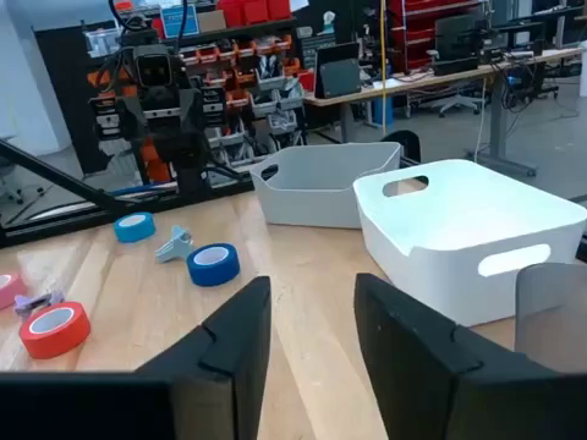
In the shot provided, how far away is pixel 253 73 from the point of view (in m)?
2.232

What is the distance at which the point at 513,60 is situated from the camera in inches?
100.52

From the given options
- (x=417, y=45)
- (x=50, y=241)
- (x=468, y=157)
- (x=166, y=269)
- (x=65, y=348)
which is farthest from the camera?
(x=417, y=45)

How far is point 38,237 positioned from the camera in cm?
68.0

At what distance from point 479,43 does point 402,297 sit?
290.2 cm

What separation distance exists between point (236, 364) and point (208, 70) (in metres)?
2.346

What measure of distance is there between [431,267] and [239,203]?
0.441m

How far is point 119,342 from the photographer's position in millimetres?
377

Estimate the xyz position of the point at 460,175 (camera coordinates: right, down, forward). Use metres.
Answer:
(0.189, -0.051, 0.460)

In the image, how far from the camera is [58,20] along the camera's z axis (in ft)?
13.019

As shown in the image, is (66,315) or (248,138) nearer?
(66,315)

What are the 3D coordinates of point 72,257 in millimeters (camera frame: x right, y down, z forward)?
(-338, 57, 589)

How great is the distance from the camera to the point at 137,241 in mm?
605

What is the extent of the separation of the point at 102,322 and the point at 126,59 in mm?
367

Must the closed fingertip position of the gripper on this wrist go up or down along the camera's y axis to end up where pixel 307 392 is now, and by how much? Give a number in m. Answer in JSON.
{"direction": "down", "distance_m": 0.108}

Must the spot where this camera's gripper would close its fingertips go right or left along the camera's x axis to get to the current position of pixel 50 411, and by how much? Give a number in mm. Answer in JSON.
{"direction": "left", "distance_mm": 27}

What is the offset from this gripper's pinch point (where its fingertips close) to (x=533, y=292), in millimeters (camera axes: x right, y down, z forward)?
(142, 25, 139)

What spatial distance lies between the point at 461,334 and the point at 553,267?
0.222 m

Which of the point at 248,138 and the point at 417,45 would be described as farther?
the point at 417,45

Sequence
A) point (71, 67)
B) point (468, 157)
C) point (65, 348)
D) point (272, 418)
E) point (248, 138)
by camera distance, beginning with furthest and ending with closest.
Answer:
point (71, 67)
point (468, 157)
point (248, 138)
point (65, 348)
point (272, 418)

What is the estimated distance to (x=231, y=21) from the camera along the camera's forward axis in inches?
84.53

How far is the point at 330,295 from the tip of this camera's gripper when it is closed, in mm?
298

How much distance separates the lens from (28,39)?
4.158m

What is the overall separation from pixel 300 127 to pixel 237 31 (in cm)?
63.5

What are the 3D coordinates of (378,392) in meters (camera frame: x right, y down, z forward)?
(0.019, 0.039, 0.089)

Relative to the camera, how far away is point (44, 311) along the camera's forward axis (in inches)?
15.98

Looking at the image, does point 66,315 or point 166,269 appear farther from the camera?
point 166,269
